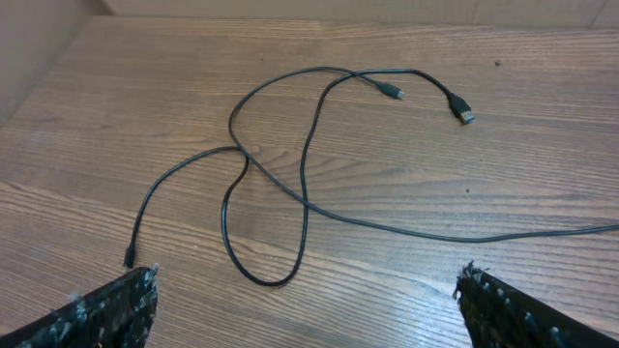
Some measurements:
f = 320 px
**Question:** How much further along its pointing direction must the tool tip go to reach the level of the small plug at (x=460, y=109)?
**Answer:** 0.311 meters.

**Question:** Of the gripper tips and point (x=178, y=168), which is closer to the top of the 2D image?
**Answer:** Point (x=178, y=168).

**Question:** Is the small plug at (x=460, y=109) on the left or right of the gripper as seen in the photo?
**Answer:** Right.

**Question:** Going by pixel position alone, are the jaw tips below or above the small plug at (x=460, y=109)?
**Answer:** Below.

